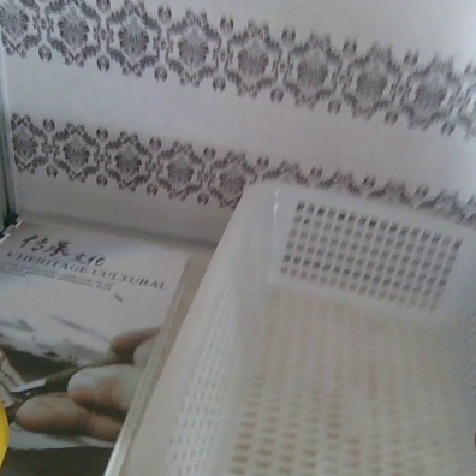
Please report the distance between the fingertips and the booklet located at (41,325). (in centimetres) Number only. 30.3
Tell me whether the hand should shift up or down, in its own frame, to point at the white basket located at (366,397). down
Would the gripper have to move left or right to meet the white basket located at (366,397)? right
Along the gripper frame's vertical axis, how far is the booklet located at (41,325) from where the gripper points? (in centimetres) down by 13.9
